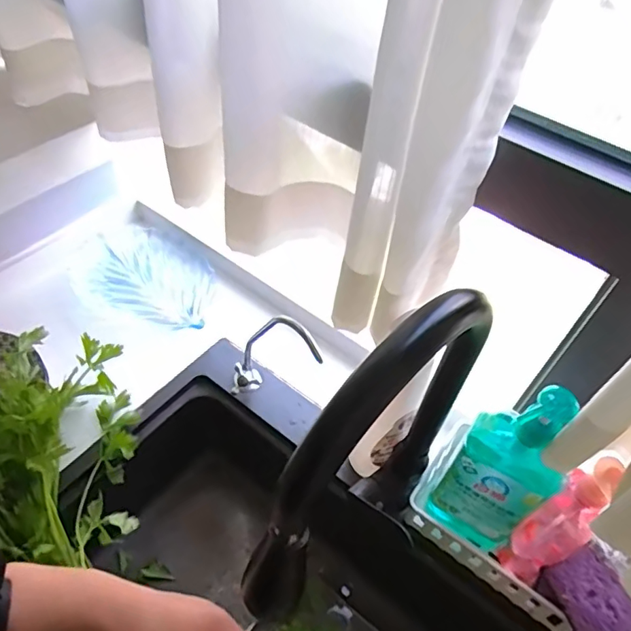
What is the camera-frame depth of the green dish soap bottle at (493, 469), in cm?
54.6
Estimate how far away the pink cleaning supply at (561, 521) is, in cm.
53.8
